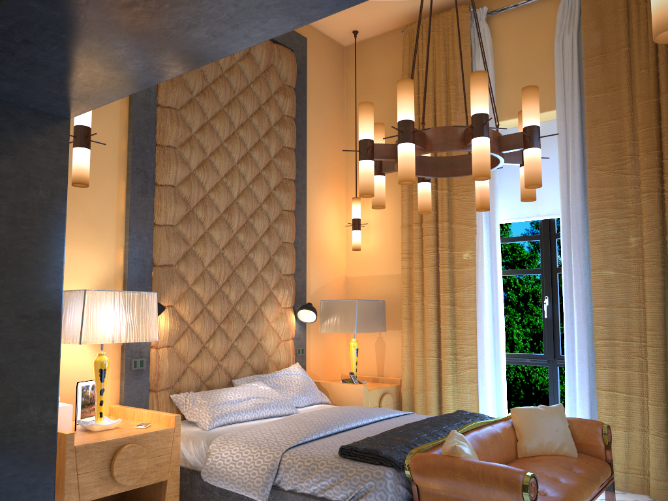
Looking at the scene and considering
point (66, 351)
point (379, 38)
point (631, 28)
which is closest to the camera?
point (66, 351)

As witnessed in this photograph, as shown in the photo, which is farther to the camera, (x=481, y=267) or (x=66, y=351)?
(x=481, y=267)

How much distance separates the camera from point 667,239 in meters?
4.11

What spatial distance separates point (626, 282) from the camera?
431 cm

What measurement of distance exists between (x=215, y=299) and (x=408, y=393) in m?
2.01

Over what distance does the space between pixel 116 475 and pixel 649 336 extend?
11.8 feet

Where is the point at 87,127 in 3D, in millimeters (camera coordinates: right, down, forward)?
(-1308, -718, 3073)

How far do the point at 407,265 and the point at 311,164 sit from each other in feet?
4.52

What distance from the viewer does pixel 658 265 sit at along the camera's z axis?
4112 mm

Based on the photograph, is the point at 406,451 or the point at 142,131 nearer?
the point at 406,451

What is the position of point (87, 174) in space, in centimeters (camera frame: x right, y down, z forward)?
(-130, -47, 306)

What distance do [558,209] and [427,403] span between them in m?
2.04

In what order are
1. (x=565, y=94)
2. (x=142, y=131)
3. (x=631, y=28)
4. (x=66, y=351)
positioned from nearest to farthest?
(x=66, y=351)
(x=142, y=131)
(x=631, y=28)
(x=565, y=94)

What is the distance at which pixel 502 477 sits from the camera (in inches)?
100

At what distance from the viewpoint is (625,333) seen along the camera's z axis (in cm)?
428

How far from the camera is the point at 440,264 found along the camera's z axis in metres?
5.17

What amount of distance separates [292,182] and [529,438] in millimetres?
2973

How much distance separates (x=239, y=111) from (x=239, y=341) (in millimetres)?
1896

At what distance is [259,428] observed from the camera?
3662 mm

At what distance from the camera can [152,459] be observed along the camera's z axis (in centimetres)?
328

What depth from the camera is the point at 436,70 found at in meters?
5.36

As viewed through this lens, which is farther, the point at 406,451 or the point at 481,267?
the point at 481,267

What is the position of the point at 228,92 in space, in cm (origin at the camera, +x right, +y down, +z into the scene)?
(-86, -139, 473)
